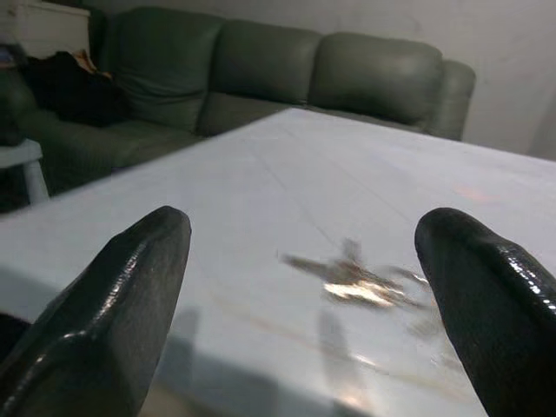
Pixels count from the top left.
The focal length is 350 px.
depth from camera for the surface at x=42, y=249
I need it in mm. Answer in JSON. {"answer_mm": 231}
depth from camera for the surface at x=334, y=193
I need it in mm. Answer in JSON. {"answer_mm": 407}
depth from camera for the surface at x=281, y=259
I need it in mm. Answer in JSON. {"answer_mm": 266}
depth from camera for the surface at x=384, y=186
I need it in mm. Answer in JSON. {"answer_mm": 457}
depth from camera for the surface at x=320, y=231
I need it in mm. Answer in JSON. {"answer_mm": 314}
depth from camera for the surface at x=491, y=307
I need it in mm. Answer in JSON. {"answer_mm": 70}
